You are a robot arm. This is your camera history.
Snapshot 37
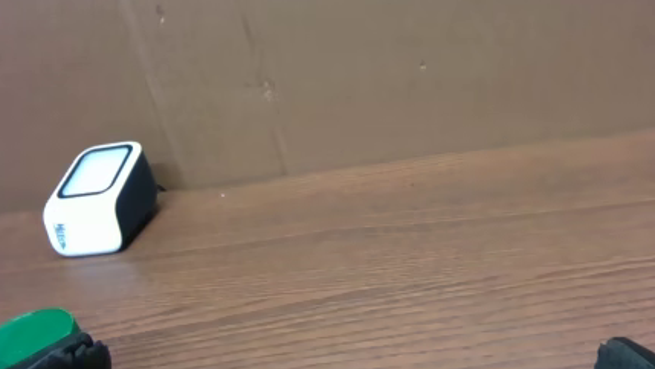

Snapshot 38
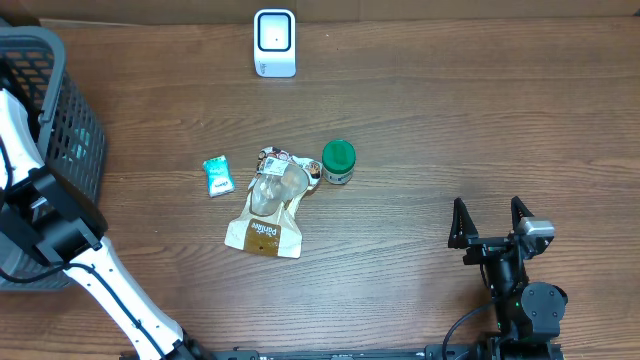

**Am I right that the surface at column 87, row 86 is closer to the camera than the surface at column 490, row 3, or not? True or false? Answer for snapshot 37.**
False

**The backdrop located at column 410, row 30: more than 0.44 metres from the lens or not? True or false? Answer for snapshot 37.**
True

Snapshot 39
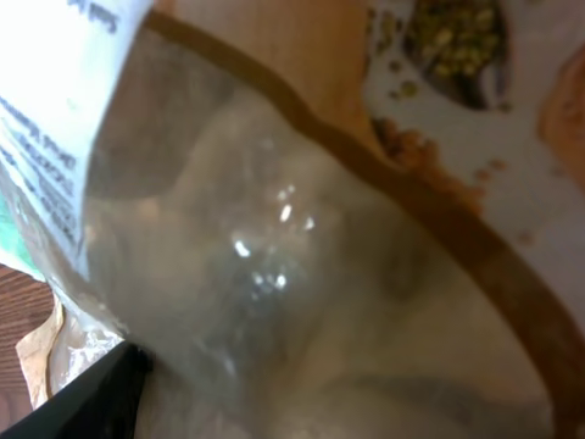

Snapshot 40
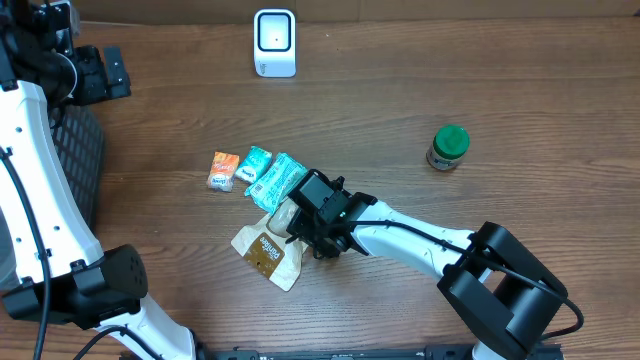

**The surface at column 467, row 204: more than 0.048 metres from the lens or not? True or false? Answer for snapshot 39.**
True

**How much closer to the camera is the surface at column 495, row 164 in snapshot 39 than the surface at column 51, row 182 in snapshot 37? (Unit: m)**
0.661 metres

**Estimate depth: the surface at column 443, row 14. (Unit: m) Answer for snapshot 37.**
About 0.548 metres

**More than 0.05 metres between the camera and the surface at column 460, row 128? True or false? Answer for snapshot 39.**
True

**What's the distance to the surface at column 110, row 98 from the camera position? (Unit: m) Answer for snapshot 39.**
About 0.086 metres

